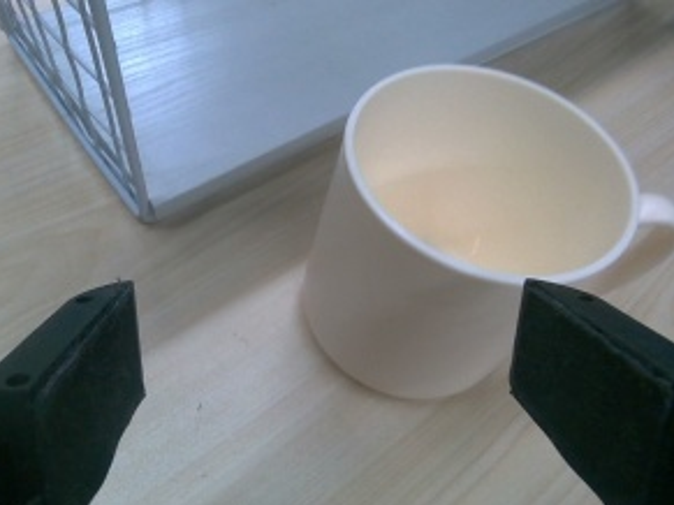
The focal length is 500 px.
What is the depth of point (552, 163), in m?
0.163
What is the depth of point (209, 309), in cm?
20.8
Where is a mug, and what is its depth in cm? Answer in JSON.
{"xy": [485, 198], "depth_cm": 18.7}
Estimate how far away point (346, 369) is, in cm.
19.0
